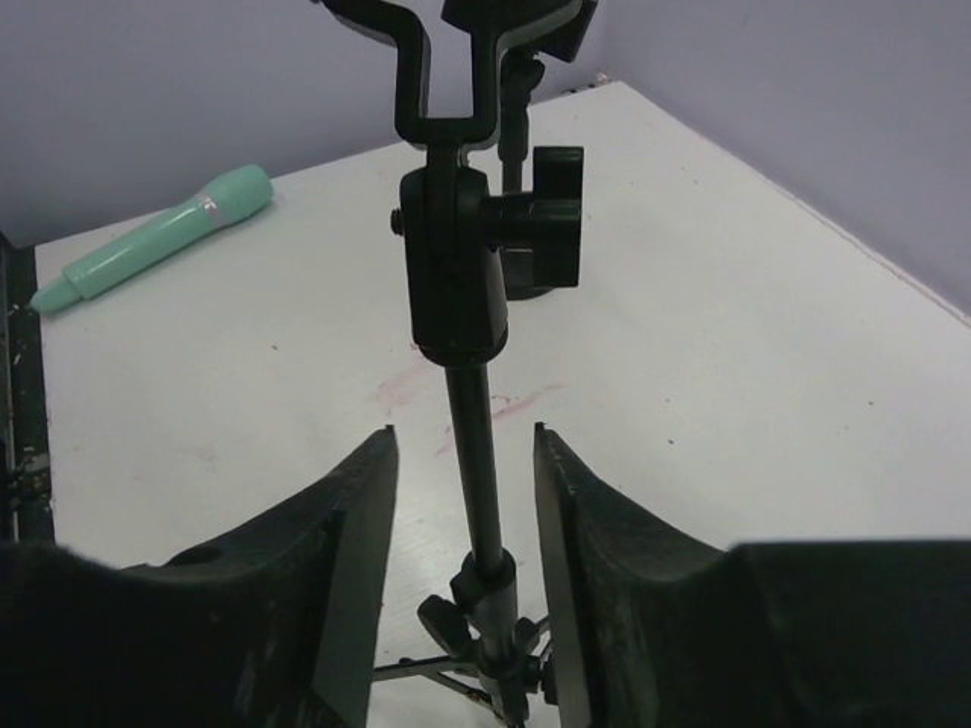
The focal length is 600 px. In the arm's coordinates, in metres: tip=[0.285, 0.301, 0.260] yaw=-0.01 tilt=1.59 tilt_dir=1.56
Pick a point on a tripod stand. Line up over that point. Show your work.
Tripod stand: at (460, 228)
Where the gripper would land: (466, 487)
Gap right in the picture ~ 0.000 m
Gap up in the picture ~ 0.016 m
Picture right, in the arm's axes = (cos(yaw), sin(yaw)) = (cos(-0.01), sin(-0.01)) = (1.000, -0.010)
Picture up, in the arm's axes = (-sin(yaw), cos(yaw)) = (0.010, 1.000)
Move = gap right * picture right + gap up * picture up = 0.000 * (1.000, -0.010) + 0.016 * (0.010, 1.000) = (0.000, 0.016) m
New position = tip + move = (0.285, 0.301) + (0.000, 0.016) = (0.285, 0.317) m
Length of the move = sqrt(0.000**2 + 0.016**2) = 0.016 m
Already lined up (within 0.02 m)? 0.016 < 0.02, so yes
